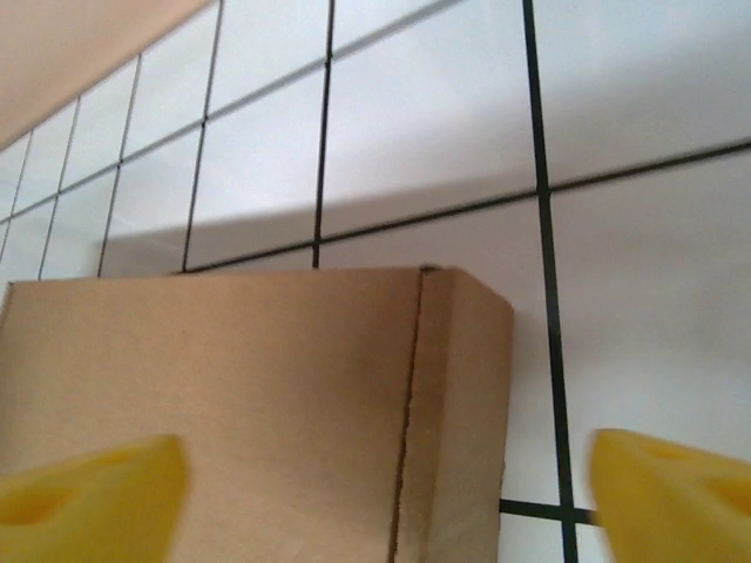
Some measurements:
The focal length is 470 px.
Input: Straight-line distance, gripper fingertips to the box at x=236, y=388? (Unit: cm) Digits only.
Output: 7
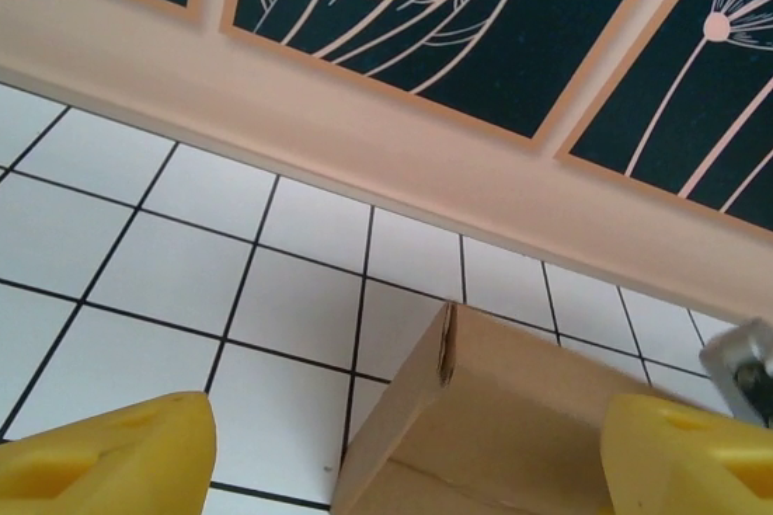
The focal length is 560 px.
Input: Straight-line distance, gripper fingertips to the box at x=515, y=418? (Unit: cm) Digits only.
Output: 22
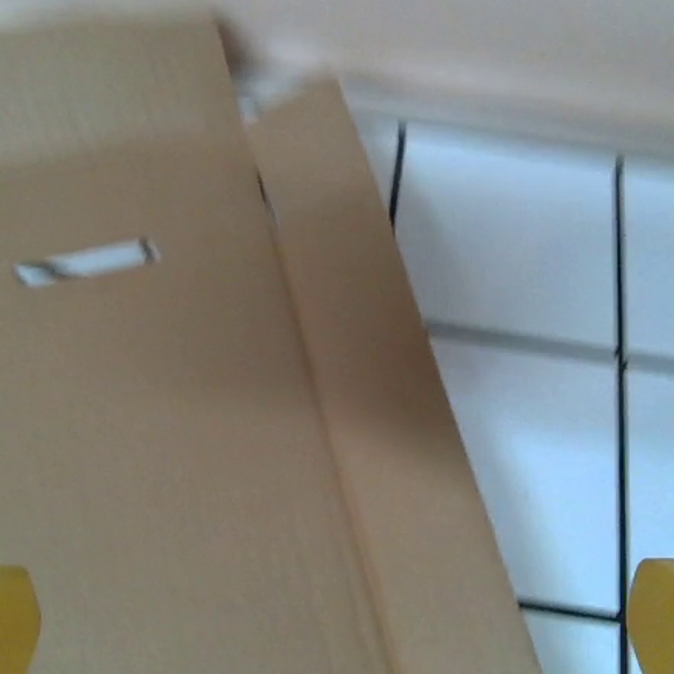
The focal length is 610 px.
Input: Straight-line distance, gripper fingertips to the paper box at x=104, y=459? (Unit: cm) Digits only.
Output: 15
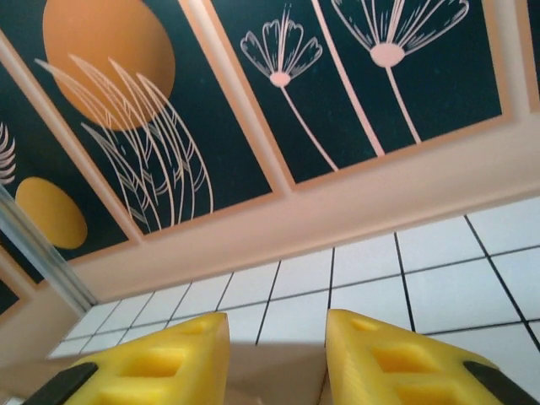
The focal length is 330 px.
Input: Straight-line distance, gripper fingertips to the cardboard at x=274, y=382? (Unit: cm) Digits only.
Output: 32
